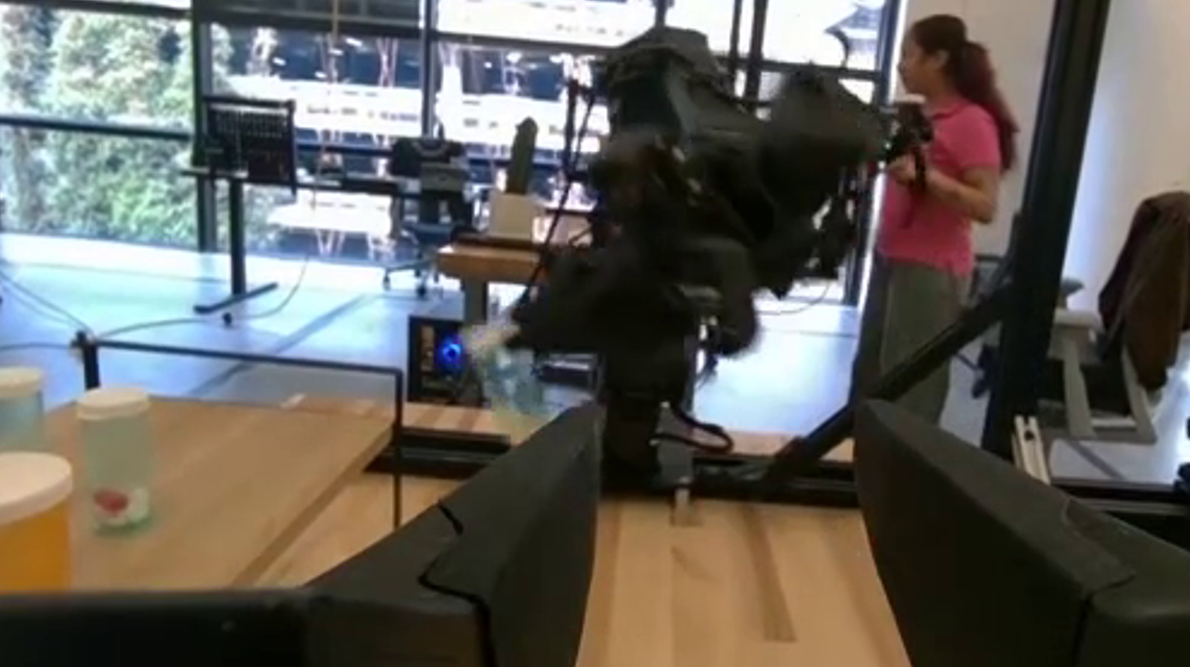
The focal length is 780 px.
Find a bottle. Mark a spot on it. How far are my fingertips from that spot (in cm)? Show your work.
Where the fingertips would meet: pixel (726, 439), depth: about 11.0 cm
Bottle: pixel (112, 405), depth: about 33.0 cm
Ahead = object depth - fingertip depth = 33.0 - 11.0 = 22.0 cm
Right of the fingertips: about -24.2 cm
Down from the fingertips: about 2.5 cm
Distance = sqrt(ahead^2 + right^2 + down^2) = sqrt(22.0^2 + (-24.2)^2 + 2.5^2) = 32.8 cm
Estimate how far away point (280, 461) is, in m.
0.43
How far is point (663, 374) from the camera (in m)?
0.73
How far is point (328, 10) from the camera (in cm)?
387.0
